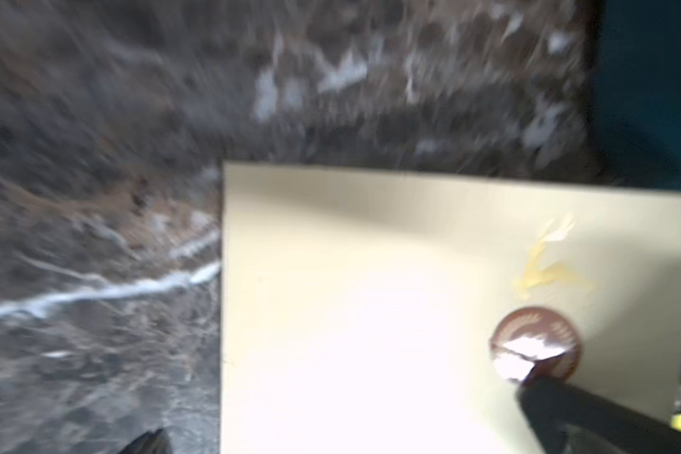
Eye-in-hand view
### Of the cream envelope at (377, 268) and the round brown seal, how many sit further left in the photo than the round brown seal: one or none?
one

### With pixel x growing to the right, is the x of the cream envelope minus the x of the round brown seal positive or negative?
negative

